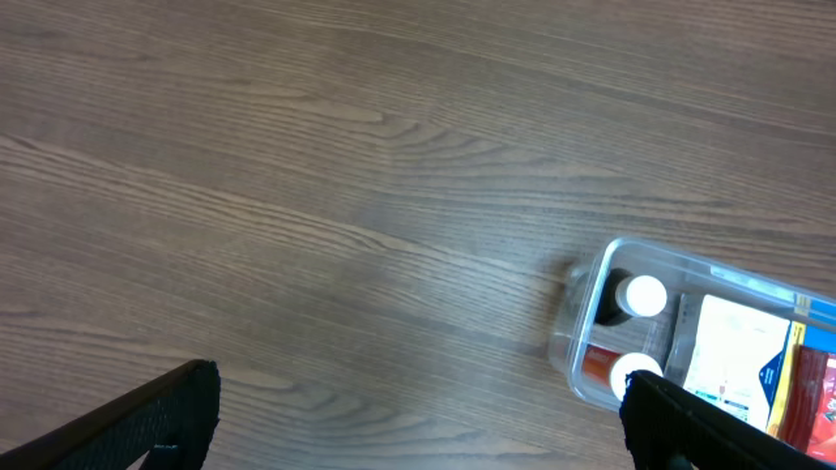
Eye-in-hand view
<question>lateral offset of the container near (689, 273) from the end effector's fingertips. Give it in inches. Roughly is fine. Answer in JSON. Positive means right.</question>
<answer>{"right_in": 9}</answer>
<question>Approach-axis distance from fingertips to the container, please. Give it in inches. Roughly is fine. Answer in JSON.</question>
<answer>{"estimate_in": 10}</answer>
